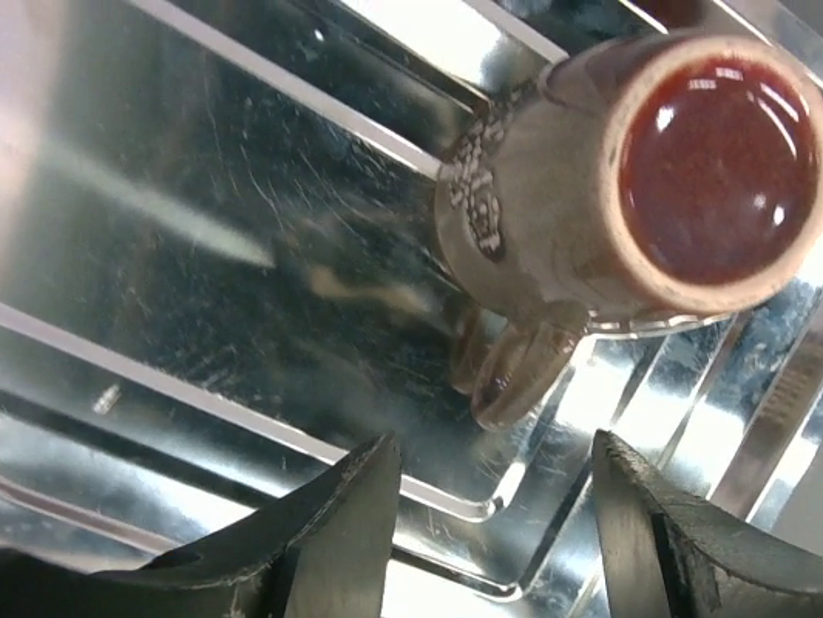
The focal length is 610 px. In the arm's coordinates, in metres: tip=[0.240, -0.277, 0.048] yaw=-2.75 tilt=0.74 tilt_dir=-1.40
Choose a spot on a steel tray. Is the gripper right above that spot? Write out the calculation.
Steel tray: at (178, 371)
Spot straight below the gripper: (473, 418)
Offset right in the picture ≈ -0.080 m
Offset up in the picture ≈ 0.018 m
Picture right, in the arm's axes = (cos(yaw), sin(yaw)) = (cos(-2.75), sin(-2.75)) = (-0.924, -0.382)
Picture up, in the arm's axes = (-sin(yaw), cos(yaw)) = (0.382, -0.924)
Move = offset right × picture right + offset up × picture up = -0.080 × (-0.924, -0.382) + 0.018 × (0.382, -0.924) = (0.081, 0.014) m
New position = tip + move = (0.240, -0.277) + (0.081, 0.014) = (0.321, -0.263) m
Length of the move = √(0.081² + 0.014²) = 0.082 m
Lined up (within 0.02 m)? 0.082 ≥ 0.02, so no
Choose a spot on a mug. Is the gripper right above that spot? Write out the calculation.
Mug: at (644, 192)
Spot straight below the gripper: (473, 418)
Offset right in the picture ≈ 0.014 m
Offset up in the picture ≈ 0.055 m
Picture right, in the arm's axes = (cos(yaw), sin(yaw)) = (cos(-2.75), sin(-2.75)) = (-0.924, -0.382)
Picture up, in the arm's axes = (-sin(yaw), cos(yaw)) = (0.382, -0.924)
Move = offset right × picture right + offset up × picture up = 0.014 × (-0.924, -0.382) + 0.055 × (0.382, -0.924) = (0.008, -0.056) m
New position = tip + move = (0.240, -0.277) + (0.008, -0.056) = (0.248, -0.333) m
Length of the move = √(0.008² + (-0.056)²) = 0.057 m
Lined up (within 0.02 m)? 0.057 ≥ 0.02, so no
